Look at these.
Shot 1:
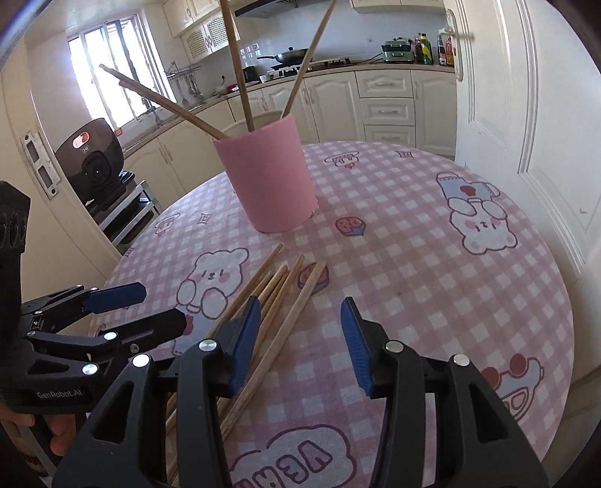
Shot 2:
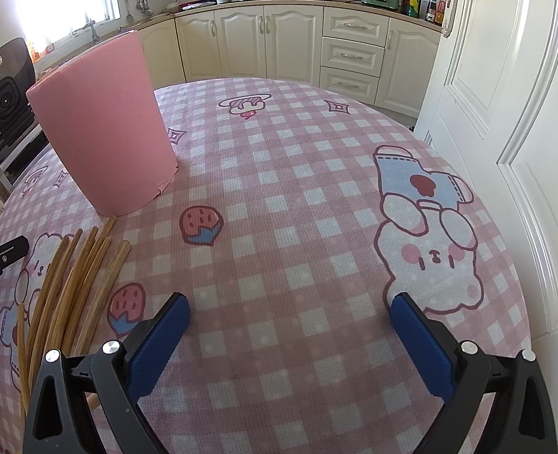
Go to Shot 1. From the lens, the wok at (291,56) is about 1.50 m away.
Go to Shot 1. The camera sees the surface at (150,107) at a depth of 1.57 m.
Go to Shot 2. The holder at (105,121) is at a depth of 0.10 m.
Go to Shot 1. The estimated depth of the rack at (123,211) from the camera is 0.73 m.
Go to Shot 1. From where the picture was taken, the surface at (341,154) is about 0.34 m away.
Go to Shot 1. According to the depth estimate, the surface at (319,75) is 1.39 m from the camera.
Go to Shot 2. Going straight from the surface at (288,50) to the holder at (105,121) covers 1.70 m.
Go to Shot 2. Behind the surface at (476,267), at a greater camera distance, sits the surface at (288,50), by 1.25 m.
